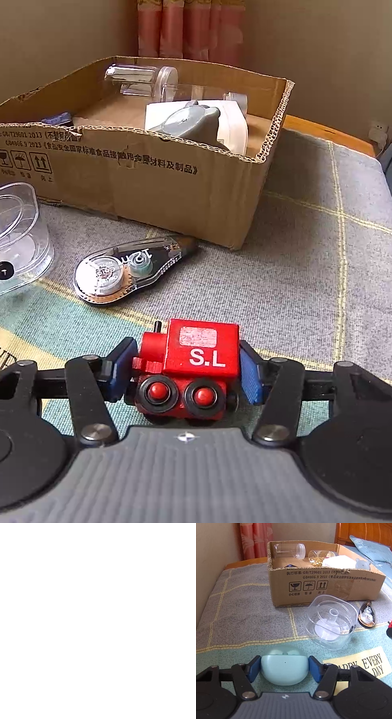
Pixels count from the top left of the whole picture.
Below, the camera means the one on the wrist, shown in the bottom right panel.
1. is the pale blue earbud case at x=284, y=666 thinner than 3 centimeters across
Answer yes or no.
No
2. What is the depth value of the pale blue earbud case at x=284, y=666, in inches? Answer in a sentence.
Seen from the camera, the pale blue earbud case at x=284, y=666 lies at a depth of 5.1 inches.
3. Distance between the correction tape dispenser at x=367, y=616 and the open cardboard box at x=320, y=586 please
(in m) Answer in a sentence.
The Euclidean distance from the correction tape dispenser at x=367, y=616 to the open cardboard box at x=320, y=586 measures 0.109 meters.
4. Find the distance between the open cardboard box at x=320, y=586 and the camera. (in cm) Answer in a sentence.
In this image, the depth of the open cardboard box at x=320, y=586 is roughly 20.4 centimeters.
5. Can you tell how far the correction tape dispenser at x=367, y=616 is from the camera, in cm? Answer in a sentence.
Relative to the camera, the correction tape dispenser at x=367, y=616 sits at a depth of 20.3 centimeters.
